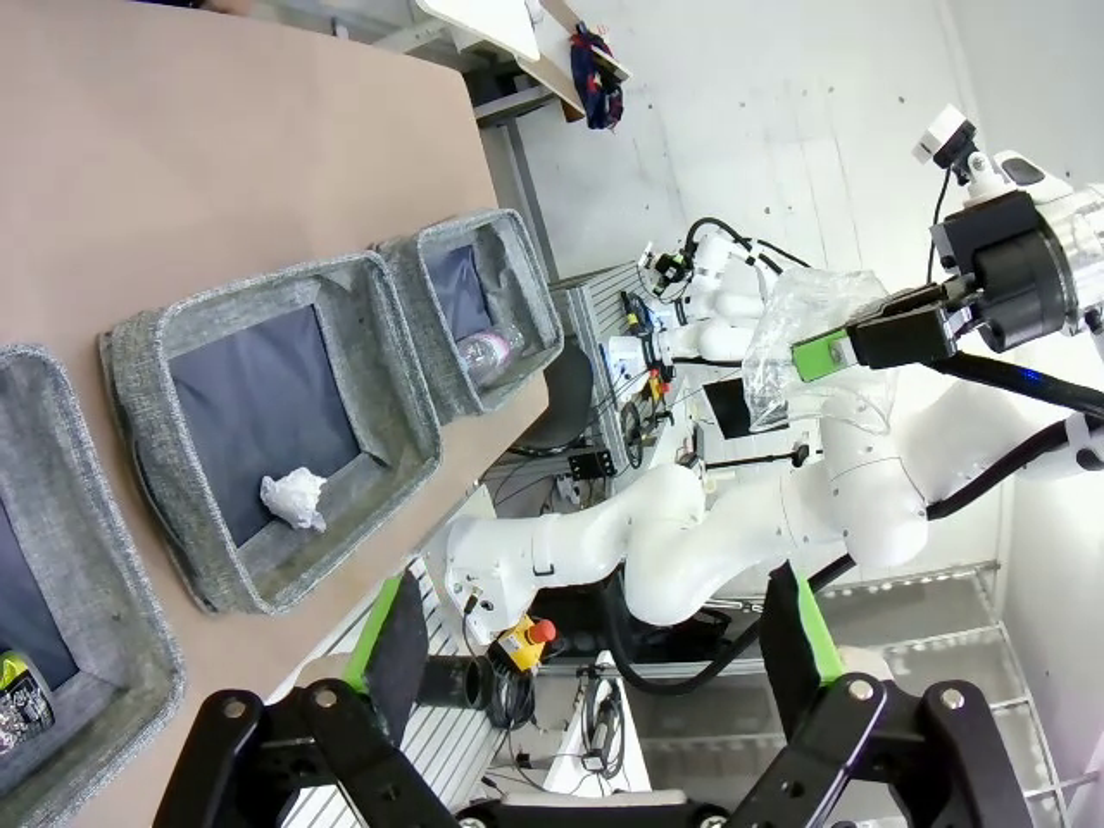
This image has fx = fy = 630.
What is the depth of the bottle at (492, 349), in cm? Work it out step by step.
True size: about 6.1 cm
Endpoints: (484, 332), (504, 372)
Size in the image = sqrt((504 - 484)^2 + (372 - 332)^2) = 45 px
Distance from the camera = focal length * true size / size in the image = 630 * 6.1 / 45 = 85.4 cm
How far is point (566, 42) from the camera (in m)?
2.284
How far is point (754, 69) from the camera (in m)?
2.901
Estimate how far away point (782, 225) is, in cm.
315.4
